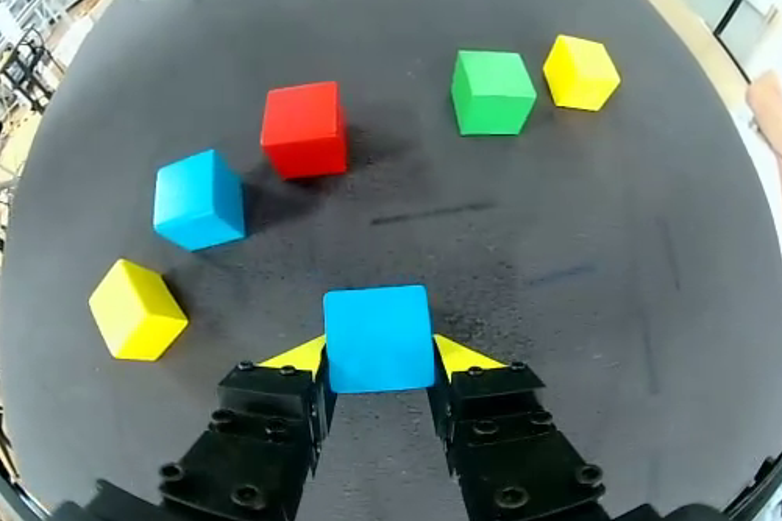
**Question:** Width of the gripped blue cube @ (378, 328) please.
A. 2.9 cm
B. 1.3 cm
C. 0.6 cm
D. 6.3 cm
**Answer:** A.

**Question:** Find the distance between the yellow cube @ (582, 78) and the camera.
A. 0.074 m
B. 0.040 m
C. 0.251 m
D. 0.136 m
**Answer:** D.

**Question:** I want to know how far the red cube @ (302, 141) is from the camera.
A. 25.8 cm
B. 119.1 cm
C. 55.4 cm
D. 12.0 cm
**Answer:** D.

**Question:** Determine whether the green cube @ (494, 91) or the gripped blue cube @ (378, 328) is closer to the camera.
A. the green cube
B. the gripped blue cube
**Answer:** B.

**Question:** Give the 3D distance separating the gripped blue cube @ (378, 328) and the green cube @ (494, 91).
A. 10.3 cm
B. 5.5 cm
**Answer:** A.

